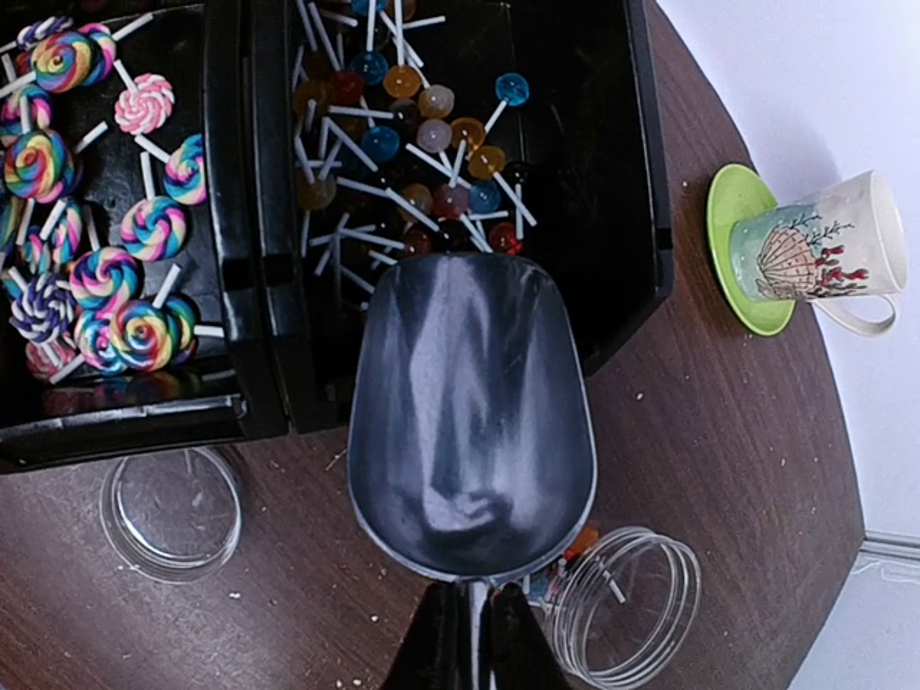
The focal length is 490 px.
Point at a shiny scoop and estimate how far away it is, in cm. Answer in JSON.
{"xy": [475, 463], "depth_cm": 11.1}
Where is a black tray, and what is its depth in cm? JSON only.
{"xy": [585, 130], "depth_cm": 16.3}
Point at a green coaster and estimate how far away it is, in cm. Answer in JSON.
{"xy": [739, 194], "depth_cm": 37.3}
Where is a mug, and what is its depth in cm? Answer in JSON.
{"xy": [815, 250], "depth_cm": 28.8}
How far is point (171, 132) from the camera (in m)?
0.15
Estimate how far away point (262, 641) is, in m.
0.20
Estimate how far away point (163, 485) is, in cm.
18.5
